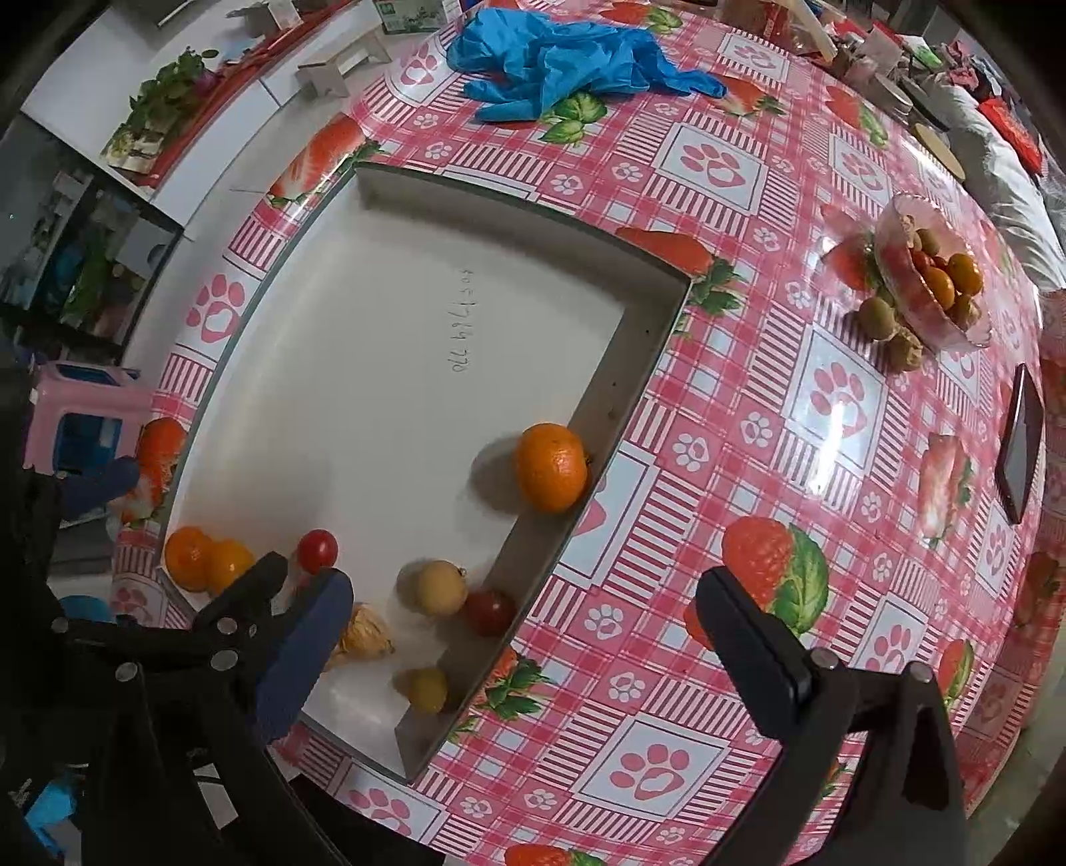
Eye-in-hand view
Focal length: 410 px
In terms of width, is the tangerine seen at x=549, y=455 larger than 6 centimeters? Return a boolean. False
Is the tan round fruit seen at x=442, y=587 less broad than 1 centimeter? Return a boolean. False
To get to the tangerine, does the tan round fruit seen at x=442, y=587 need to travel up or down in the frame? Up
